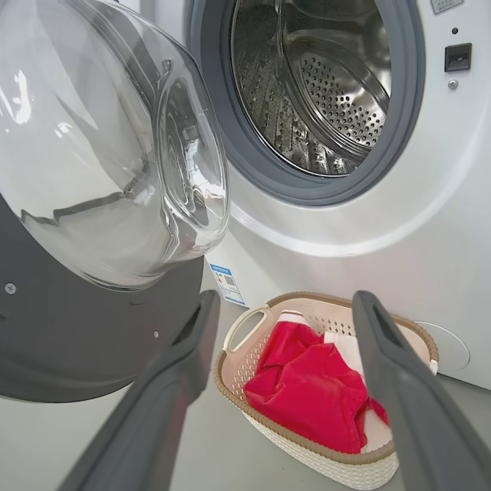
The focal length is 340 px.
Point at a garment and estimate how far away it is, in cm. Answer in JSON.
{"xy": [304, 388], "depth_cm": 44.2}
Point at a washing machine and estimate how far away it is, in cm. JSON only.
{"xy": [395, 103], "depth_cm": 34.9}
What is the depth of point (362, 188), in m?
0.434
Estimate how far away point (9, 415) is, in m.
0.707
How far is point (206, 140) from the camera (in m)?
0.378
